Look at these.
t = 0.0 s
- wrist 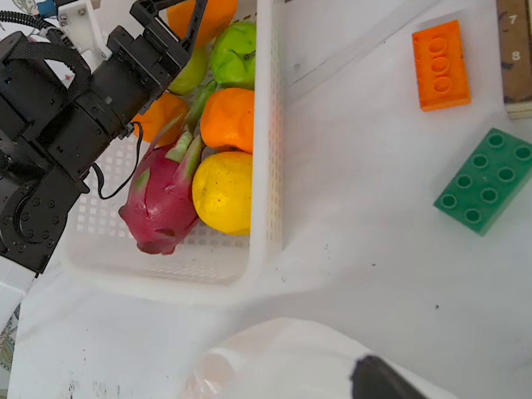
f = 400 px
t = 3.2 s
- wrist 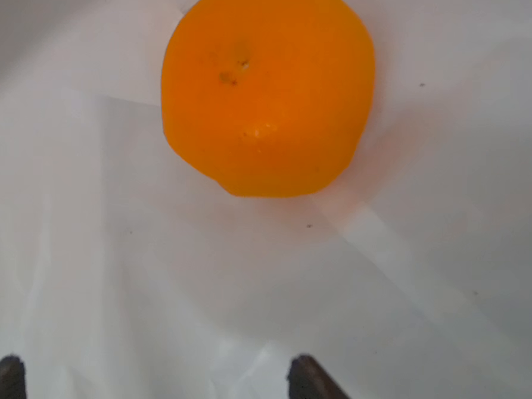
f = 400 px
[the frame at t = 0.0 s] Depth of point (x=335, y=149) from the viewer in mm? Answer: Somewhere near 402 millimeters.
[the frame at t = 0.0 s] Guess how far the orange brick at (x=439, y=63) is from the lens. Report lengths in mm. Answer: The camera is 362 millimeters from the orange brick at (x=439, y=63).
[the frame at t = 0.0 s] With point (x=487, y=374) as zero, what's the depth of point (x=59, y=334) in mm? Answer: Point (x=59, y=334) is 228 millimeters farther back.
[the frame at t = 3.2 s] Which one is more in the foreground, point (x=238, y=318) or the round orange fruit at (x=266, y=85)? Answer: The round orange fruit at (x=266, y=85).
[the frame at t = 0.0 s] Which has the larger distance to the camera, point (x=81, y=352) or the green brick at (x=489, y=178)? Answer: Point (x=81, y=352) is more distant.
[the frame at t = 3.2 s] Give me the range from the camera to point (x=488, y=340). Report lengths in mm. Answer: The depth is 141 millimeters.
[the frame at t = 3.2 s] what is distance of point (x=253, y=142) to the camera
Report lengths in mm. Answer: It's 128 millimeters away.
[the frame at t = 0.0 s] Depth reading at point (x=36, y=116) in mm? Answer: 274 millimeters or so.
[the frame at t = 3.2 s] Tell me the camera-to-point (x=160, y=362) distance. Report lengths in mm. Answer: 177 millimeters.
